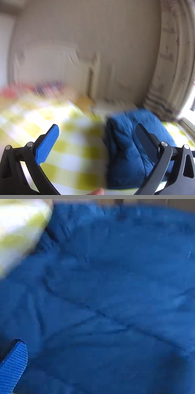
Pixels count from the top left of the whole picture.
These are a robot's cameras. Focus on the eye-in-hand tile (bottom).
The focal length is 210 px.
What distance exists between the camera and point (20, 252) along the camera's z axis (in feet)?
1.113

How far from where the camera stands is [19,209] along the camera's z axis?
1.375 ft

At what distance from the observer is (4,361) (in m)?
0.087

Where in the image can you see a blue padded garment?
(113,275)

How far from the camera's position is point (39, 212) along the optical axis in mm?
446

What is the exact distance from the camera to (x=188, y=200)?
881 mm
